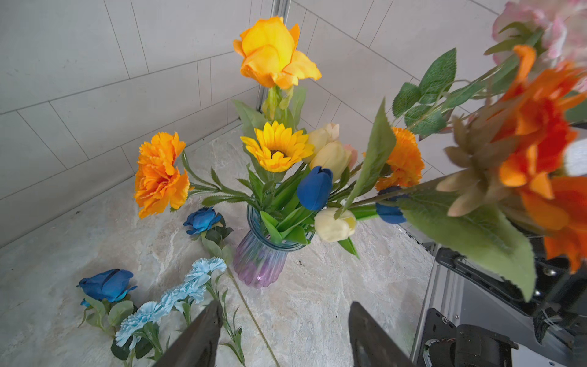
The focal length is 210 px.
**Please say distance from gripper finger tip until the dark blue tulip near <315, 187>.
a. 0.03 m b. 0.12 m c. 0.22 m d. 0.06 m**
b

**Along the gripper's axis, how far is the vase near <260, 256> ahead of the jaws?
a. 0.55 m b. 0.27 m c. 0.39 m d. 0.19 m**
d

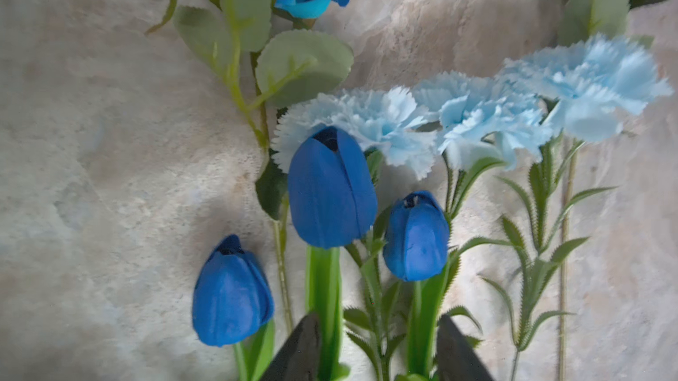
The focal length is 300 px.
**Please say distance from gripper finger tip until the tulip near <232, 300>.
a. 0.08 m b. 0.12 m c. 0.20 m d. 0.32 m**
a

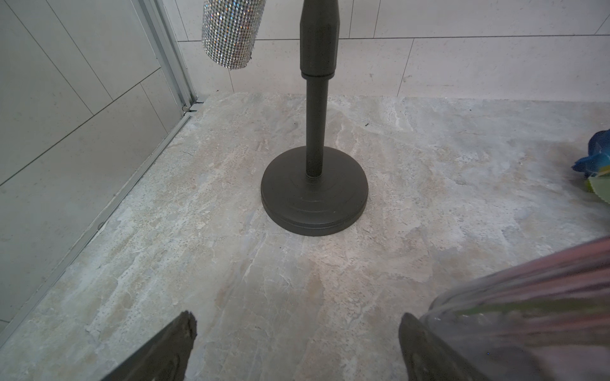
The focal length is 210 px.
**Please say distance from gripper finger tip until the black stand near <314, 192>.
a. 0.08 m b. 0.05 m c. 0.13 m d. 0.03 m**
c

